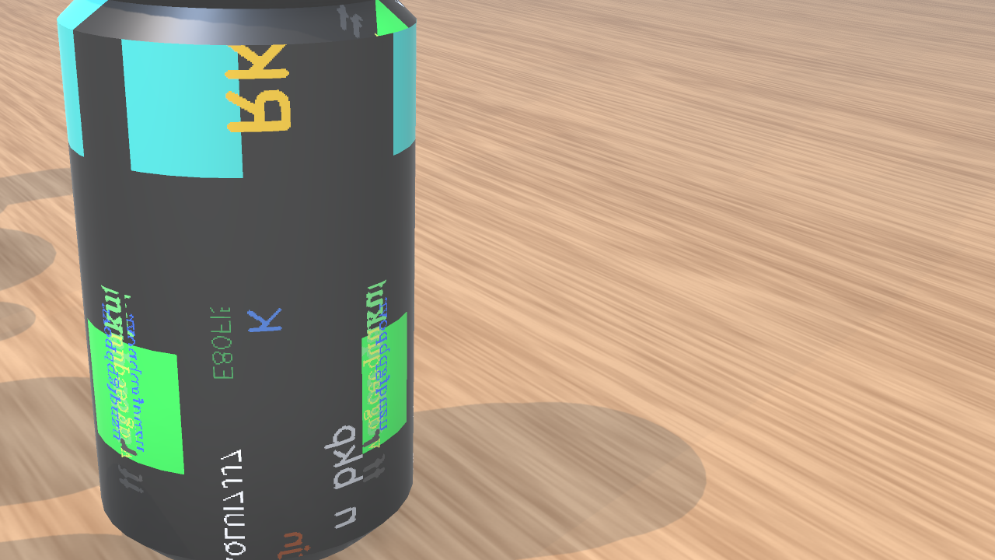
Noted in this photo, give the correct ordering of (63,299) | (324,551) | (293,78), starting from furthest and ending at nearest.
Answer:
(63,299) > (324,551) > (293,78)

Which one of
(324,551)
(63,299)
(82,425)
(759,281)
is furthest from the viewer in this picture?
(759,281)

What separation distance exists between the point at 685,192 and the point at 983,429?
209 mm

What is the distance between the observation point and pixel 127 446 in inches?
8.71

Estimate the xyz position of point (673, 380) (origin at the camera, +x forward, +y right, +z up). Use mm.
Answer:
(318, 46, -26)

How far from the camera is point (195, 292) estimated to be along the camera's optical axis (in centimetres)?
20.4

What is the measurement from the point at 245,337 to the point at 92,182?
1.46 inches

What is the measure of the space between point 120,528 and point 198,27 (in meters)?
0.099

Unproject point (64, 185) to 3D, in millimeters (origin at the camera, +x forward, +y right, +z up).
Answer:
(470, -167, 37)

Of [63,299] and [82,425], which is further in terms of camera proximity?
[63,299]

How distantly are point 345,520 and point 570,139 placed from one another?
36.3 centimetres

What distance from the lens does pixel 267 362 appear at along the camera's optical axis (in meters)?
0.210

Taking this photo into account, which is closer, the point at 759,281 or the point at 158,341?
the point at 158,341

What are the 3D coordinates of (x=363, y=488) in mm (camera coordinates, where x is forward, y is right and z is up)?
(229, -25, -39)

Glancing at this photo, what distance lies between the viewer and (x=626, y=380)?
1.039ft

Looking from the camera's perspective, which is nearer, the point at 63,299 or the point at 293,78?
the point at 293,78

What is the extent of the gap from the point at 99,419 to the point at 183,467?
23mm

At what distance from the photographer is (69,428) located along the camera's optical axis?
283mm

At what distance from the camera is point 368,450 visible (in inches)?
8.96

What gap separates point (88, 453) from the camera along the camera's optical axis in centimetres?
27.1

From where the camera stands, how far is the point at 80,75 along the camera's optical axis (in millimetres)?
201

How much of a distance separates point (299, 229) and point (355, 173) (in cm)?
1.4

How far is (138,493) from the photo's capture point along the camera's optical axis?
223 mm
